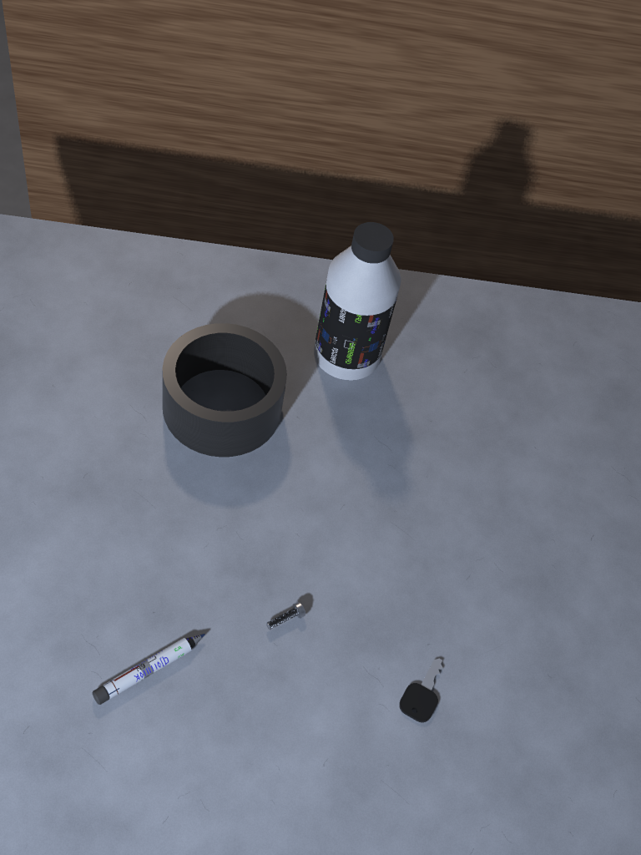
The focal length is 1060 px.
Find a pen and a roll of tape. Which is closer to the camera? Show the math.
Pen: pixel (145, 669), depth ≈ 71.4 cm
Roll of tape: pixel (226, 356), depth ≈ 86.2 cm
Depths: 71.4 < 86.2
Answer: pen
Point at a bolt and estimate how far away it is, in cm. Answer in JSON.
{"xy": [287, 615], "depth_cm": 75.0}
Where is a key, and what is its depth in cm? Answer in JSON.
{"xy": [421, 695], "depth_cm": 73.4}
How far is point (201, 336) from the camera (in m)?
0.83
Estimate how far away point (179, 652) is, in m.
0.72
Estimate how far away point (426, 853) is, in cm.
67.8
